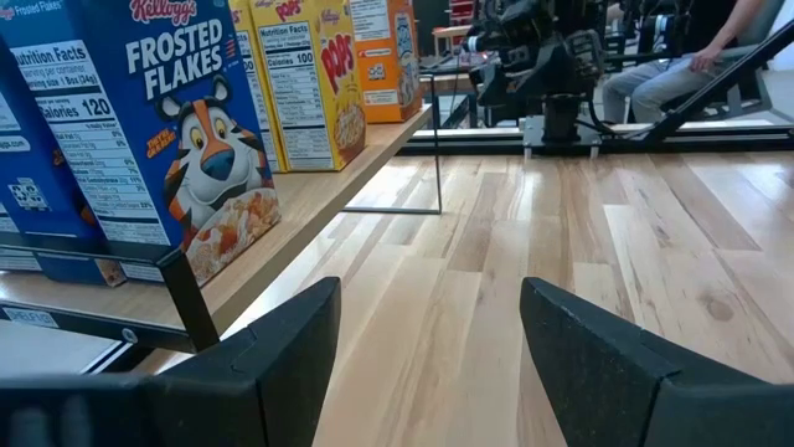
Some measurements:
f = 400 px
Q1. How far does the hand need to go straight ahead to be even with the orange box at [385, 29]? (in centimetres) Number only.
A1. 31.3

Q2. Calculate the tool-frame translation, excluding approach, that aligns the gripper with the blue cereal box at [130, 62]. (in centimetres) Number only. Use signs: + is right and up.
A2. (-10.5, 6.2)

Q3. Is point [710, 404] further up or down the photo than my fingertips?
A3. Down

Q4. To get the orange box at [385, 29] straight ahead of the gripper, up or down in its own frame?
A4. up

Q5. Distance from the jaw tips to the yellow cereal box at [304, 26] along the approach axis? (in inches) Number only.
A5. 7.2

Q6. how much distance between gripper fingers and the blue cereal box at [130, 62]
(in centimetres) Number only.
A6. 13.3

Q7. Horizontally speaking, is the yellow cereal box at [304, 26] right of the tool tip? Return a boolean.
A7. False

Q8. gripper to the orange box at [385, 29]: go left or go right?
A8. left

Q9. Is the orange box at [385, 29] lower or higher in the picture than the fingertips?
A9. Higher

